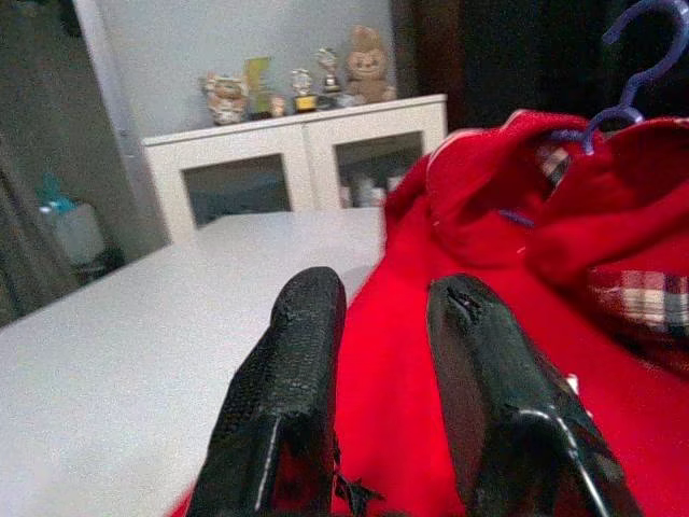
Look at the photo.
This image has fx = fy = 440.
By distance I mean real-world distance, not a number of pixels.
From point (335,159) to point (317,345) it is 104.4 centimeters.
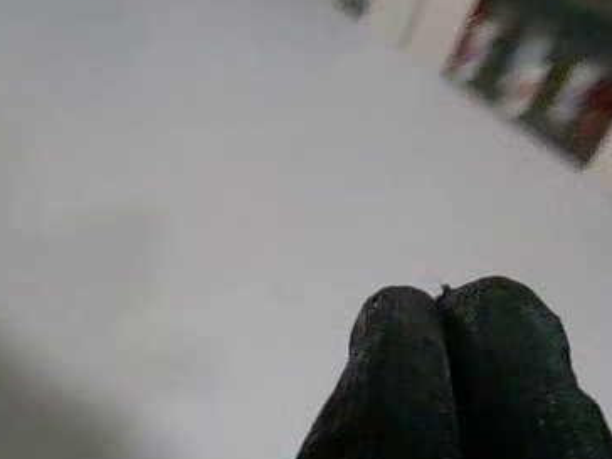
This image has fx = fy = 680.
From point (601,79) to point (540,27) it is 10.9 centimeters.
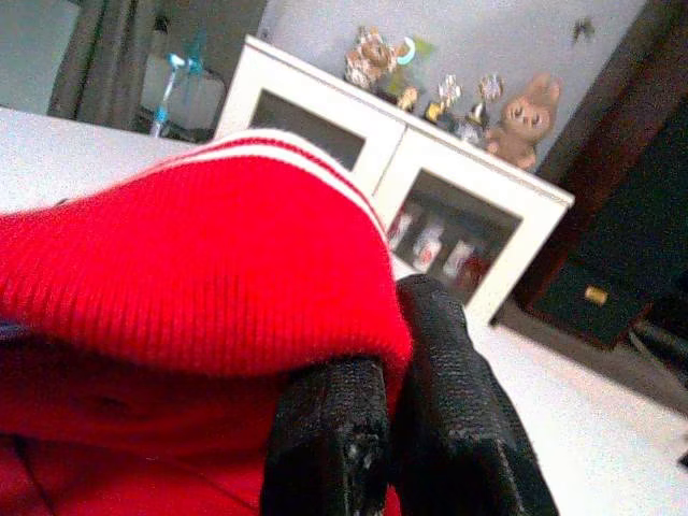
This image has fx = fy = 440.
From point (507,399) to point (548,119) it is 117.6 centimeters.
